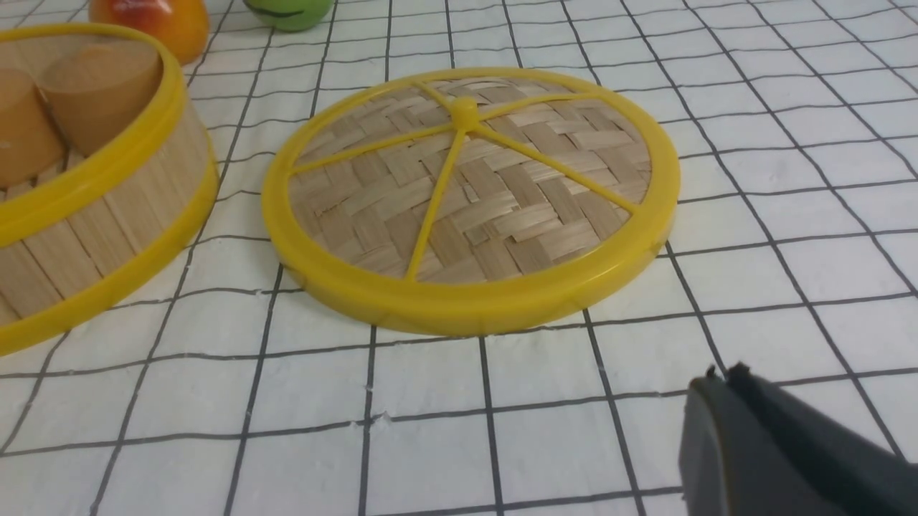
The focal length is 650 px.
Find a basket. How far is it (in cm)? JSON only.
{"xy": [470, 194], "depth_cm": 32.2}
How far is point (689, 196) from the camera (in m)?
0.343
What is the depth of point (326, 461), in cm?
25.2
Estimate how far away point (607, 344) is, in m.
0.279
